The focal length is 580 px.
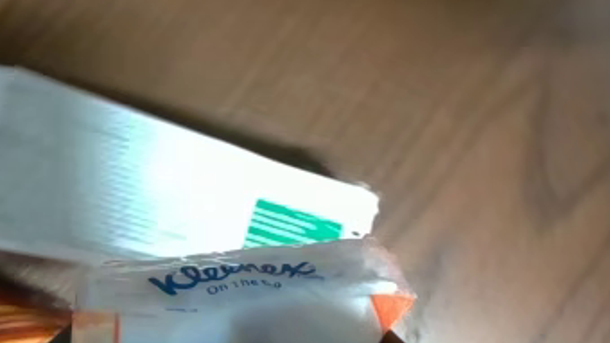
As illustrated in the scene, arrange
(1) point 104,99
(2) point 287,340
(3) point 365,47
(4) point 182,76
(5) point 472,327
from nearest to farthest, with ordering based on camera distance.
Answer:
(2) point 287,340 → (1) point 104,99 → (4) point 182,76 → (3) point 365,47 → (5) point 472,327

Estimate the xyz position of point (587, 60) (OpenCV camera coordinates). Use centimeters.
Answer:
(12.6, -5.1, 28.0)

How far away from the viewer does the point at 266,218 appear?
194mm

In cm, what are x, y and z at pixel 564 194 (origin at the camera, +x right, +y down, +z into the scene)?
(11.2, 1.0, 27.5)

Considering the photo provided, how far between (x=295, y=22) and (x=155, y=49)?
55 mm

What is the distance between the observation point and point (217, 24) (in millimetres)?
208

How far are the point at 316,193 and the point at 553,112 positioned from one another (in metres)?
0.131

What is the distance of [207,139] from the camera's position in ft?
0.610

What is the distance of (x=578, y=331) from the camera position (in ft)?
0.914

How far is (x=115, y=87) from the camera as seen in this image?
19.3 centimetres

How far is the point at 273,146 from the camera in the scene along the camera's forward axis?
218mm

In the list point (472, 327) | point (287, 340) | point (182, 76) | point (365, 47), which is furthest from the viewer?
point (472, 327)

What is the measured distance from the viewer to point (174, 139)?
182 mm

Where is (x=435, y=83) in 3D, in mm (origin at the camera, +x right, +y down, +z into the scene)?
(52, -36, 247)

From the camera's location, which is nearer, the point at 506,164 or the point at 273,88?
the point at 273,88

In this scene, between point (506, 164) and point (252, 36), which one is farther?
point (506, 164)

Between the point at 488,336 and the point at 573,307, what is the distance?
0.151ft

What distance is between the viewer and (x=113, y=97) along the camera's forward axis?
0.192 m

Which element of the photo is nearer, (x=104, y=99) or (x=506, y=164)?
(x=104, y=99)

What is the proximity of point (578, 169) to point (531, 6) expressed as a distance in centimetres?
7.5

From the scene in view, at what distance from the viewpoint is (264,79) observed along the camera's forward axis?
0.710 feet

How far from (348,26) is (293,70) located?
3.0cm

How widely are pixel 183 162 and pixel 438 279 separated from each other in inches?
4.80
